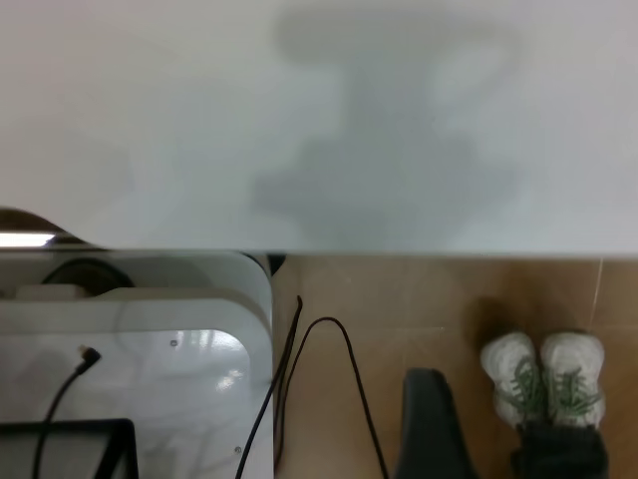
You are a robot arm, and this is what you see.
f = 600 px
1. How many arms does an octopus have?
An octopus has eight arms.
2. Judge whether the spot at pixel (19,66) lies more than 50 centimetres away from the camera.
no
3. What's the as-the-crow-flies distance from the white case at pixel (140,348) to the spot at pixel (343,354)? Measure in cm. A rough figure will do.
54
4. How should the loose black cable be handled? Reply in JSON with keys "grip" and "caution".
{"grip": "pinch it gently and lift slowly", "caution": "avoid yanking or sharply bending it"}
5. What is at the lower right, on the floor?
It is a pair of white shoes with green laces.
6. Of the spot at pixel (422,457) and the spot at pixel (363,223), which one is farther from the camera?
spot at pixel (363,223)
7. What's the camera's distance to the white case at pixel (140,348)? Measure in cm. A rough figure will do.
51
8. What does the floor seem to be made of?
The floor seems to be made of tan, glossy tiles.
